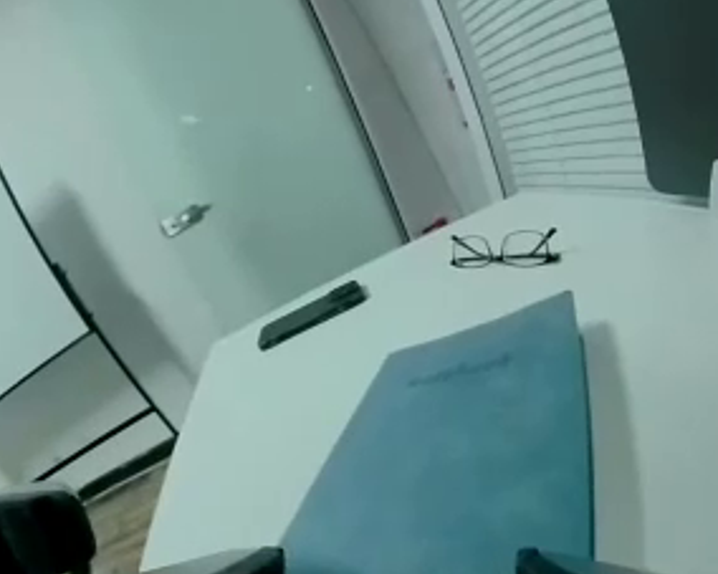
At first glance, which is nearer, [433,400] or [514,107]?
[433,400]

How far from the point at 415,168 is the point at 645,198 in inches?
60.36

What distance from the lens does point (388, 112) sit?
5.777 ft

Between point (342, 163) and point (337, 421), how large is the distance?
4.751 feet

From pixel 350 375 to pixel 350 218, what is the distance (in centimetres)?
137.3

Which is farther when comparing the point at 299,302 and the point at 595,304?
the point at 299,302

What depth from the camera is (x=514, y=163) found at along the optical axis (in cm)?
68.5

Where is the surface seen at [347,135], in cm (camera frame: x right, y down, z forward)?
(-5.2, -61.5, 155.0)

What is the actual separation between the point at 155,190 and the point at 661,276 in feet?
5.412

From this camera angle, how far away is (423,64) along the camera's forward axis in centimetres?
174.8

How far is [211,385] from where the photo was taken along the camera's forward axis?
0.440 m

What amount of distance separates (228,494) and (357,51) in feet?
6.044

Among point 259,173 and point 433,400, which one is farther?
point 259,173

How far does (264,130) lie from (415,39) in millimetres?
870

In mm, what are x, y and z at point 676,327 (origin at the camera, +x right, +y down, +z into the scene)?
(193, 17, 188)

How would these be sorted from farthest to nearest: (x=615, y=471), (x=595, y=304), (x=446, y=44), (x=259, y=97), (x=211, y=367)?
1. (x=259, y=97)
2. (x=446, y=44)
3. (x=211, y=367)
4. (x=595, y=304)
5. (x=615, y=471)

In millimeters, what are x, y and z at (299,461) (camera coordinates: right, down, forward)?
(-41, 113, 233)

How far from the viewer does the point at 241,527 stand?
0.197 m

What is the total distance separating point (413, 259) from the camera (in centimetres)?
53.8

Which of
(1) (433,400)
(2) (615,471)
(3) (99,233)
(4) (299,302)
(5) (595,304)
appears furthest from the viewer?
(3) (99,233)

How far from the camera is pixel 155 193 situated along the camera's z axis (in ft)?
4.839

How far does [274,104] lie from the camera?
1.475 metres

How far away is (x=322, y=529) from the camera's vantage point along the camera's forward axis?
0.164m
